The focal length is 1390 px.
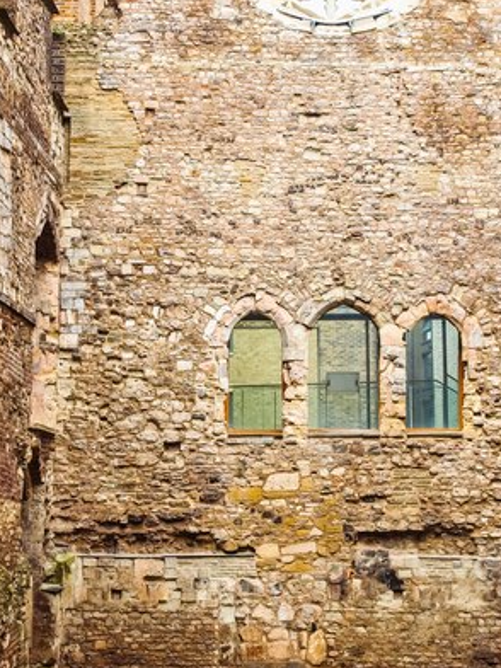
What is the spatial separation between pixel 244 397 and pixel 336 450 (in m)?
9.56

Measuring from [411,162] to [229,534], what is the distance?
15.5ft

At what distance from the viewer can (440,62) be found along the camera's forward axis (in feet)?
53.2

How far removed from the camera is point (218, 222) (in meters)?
15.9

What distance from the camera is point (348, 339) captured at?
1087 inches

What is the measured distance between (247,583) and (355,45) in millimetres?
6316

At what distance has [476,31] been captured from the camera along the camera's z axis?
16304 millimetres

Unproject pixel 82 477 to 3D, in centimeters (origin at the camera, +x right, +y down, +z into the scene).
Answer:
(-187, 160, 1554)

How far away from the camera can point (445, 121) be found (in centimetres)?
1609

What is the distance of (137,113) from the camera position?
16.1 metres

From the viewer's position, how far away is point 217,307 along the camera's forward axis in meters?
15.7

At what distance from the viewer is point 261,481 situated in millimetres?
15543

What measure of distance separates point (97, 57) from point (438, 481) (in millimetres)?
6277

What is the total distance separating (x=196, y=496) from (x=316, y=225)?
335 centimetres

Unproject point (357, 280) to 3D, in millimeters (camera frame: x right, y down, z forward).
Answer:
(1208, -609, 15801)

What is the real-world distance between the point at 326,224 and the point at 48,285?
322cm

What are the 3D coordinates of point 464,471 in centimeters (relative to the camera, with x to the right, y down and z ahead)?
(239, 153, 1561)

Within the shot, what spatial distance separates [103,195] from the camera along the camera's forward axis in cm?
1596
